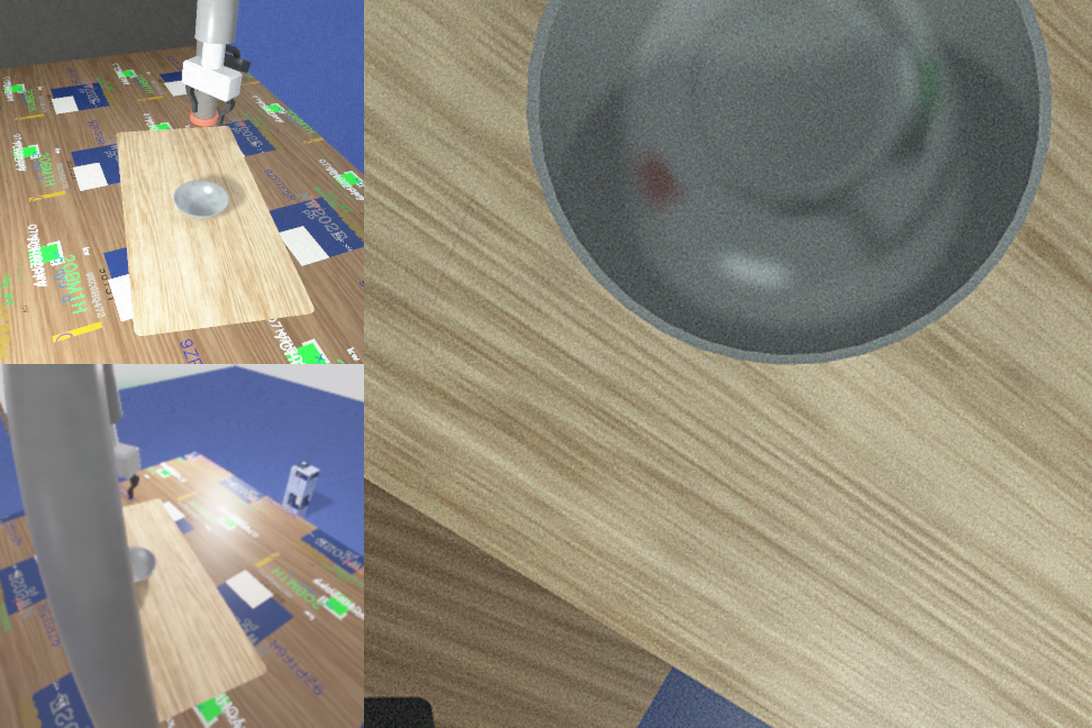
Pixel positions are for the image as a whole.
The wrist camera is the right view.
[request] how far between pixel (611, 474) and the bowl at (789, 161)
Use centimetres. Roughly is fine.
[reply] 12 centimetres
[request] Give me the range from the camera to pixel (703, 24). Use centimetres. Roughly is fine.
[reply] 32 centimetres
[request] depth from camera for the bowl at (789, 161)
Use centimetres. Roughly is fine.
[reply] 34 centimetres
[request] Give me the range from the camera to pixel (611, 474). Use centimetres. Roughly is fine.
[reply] 39 centimetres
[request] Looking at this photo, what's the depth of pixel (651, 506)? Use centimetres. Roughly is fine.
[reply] 39 centimetres
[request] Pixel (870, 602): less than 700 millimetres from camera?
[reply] Yes
